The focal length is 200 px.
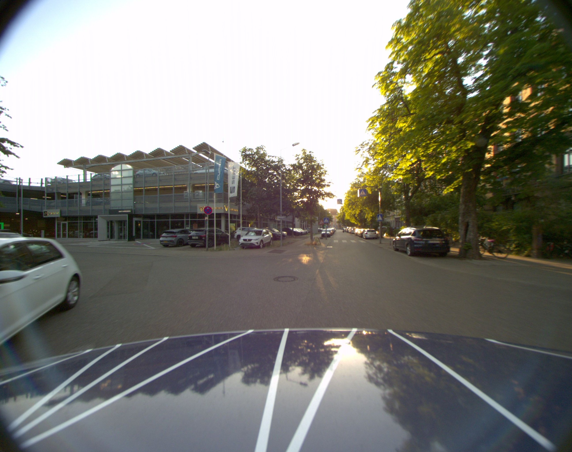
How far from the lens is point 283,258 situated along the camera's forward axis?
11481 mm

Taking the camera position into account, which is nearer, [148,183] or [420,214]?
[420,214]

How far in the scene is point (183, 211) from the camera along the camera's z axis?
73.3 feet

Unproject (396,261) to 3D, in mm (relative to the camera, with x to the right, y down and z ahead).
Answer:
(5468, 1681, 10089)

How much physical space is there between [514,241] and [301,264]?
11414 mm

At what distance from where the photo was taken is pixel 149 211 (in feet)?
80.3

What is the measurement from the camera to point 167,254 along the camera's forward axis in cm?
1331

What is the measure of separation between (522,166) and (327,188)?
12074mm

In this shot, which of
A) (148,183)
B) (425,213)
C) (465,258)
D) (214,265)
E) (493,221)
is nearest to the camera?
(214,265)

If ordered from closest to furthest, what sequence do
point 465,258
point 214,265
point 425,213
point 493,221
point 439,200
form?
1. point 214,265
2. point 465,258
3. point 493,221
4. point 439,200
5. point 425,213

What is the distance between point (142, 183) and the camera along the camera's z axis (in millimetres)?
24691

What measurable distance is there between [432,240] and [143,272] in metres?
13.5

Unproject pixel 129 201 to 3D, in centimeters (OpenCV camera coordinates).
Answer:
(-1879, -317, 2400)

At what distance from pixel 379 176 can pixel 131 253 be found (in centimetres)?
2178

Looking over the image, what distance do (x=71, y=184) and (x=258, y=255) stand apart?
30.9m

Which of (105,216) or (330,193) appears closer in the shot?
(330,193)

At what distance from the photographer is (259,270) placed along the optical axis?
8.04 metres

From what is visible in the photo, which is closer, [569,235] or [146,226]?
[569,235]

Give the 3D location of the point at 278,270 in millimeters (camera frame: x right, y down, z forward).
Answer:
(-350, 1681, 7997)

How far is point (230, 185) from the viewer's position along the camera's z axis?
16.8 m

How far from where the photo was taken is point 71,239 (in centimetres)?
2752

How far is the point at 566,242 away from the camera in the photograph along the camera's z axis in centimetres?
957

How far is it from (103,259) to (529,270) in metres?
20.5
